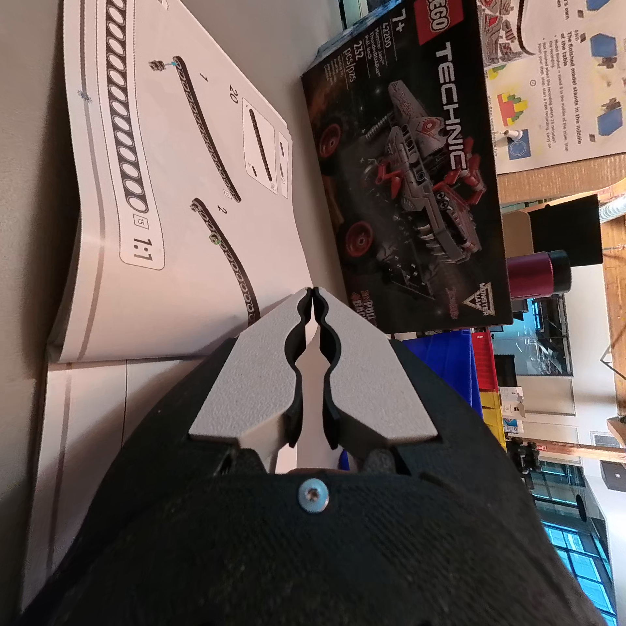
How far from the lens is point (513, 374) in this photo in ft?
7.141

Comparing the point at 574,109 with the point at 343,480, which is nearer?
the point at 343,480

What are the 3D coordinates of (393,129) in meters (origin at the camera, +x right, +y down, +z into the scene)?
(0.068, -0.155, 0.222)

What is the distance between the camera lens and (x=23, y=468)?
7.8cm

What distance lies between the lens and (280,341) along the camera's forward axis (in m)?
0.094

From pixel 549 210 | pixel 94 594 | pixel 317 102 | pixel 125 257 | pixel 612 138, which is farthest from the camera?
pixel 549 210

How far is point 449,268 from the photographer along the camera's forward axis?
8.95 inches

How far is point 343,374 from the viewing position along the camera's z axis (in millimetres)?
81

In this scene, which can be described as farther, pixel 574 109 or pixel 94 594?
pixel 574 109

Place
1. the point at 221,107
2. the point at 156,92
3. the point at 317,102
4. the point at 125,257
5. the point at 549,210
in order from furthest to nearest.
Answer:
the point at 549,210, the point at 317,102, the point at 221,107, the point at 156,92, the point at 125,257

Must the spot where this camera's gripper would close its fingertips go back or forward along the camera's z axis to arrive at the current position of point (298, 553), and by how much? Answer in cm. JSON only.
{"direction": "back", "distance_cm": 11.0}

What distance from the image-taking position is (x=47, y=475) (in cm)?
8.1

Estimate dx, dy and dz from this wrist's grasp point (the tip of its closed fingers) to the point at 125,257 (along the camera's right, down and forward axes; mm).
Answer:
(-60, -3, -69)

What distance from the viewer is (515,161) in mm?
299

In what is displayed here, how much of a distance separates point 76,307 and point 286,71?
10.47 inches

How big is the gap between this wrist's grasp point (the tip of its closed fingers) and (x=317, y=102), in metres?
0.208

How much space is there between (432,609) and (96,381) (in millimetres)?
110

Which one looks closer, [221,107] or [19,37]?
[19,37]

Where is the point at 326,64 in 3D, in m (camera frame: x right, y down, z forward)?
(0.012, -0.224, 0.237)

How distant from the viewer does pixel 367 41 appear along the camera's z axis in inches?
8.54

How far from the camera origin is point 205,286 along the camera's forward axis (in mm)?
108

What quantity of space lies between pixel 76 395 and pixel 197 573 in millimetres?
79

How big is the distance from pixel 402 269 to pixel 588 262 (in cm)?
139.8

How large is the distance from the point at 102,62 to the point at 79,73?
0.016 m

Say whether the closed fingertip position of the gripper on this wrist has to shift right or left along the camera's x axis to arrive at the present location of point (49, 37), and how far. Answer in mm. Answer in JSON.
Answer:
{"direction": "left", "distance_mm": 95}

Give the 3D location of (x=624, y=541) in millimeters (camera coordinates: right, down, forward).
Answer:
(5194, 3806, 4383)

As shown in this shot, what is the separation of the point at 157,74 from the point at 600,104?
0.438m
